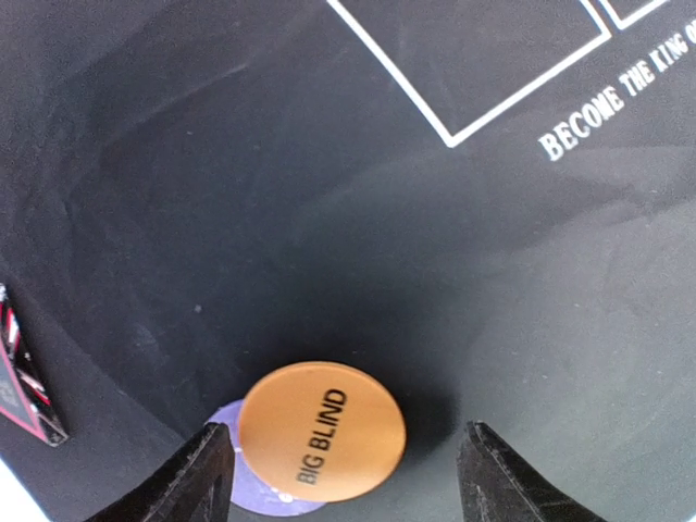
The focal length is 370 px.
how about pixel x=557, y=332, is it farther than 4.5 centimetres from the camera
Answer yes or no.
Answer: Yes.
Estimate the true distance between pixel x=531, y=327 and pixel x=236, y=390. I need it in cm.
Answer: About 8.8 centimetres.
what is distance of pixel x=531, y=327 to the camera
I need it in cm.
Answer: About 9.6 centimetres.
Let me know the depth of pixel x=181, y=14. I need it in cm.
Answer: About 8.6 centimetres.
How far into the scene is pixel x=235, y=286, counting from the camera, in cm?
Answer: About 9.8 centimetres.
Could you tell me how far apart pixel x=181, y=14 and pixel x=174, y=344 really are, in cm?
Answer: About 9.9 centimetres.
